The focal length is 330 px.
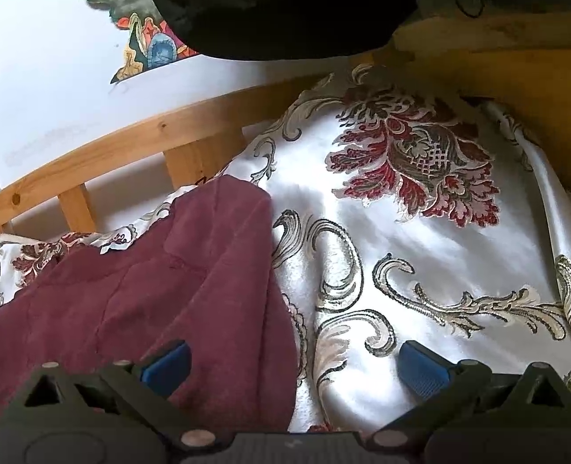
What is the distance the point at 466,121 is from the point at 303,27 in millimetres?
172

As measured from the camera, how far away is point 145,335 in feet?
0.734

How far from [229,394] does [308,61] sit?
1.638 feet

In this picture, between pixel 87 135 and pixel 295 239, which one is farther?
pixel 87 135

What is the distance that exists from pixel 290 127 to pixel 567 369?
327 mm

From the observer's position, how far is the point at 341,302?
18.7cm

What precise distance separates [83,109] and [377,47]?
0.464 meters

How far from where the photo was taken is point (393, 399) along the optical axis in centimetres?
12.9

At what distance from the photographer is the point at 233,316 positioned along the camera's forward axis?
194mm

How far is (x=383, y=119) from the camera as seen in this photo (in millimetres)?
279

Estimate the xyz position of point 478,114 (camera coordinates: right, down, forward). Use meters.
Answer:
(0.195, -0.126, 0.279)

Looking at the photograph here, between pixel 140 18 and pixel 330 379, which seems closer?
pixel 330 379

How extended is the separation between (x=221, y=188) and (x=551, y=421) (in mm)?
320

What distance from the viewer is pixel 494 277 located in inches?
6.76

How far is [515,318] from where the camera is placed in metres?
0.143

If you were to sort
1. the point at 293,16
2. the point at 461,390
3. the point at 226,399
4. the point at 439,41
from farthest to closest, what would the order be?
the point at 439,41, the point at 293,16, the point at 226,399, the point at 461,390

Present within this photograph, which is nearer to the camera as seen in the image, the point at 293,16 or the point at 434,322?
the point at 434,322

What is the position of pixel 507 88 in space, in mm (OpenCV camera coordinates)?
(221, -153, 254)

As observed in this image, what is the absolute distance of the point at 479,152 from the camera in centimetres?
24.0

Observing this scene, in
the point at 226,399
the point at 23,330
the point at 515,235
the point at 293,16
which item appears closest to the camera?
the point at 226,399

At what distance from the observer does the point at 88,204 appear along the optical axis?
0.443 meters

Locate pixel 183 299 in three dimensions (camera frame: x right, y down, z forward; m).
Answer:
(-0.077, 0.049, 0.234)

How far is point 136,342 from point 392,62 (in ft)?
1.584
